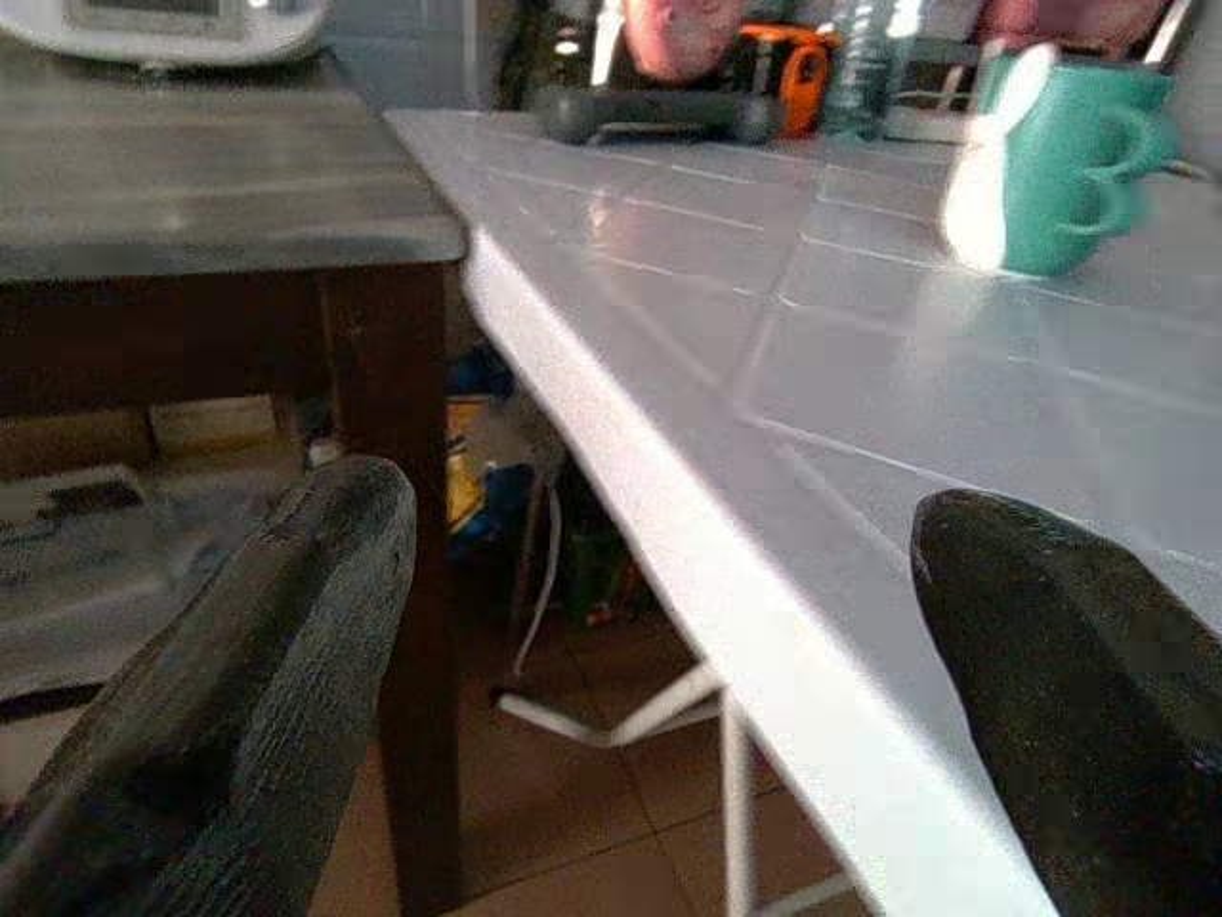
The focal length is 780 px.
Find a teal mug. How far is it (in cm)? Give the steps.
Position in the image: (1066, 134)
Opposite edges: (1035, 274), (1088, 63)
Size in pixels = √((1088 − 1035)² + (274 − 63)²) = 218 px
Real size ≈ 9.0 cm
Distance = focal length × real size / size in pixels = 780 × 9.0 / 218 = 32.2 cm
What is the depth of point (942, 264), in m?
0.38
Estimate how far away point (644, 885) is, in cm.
81.4
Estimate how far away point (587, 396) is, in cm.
25.8
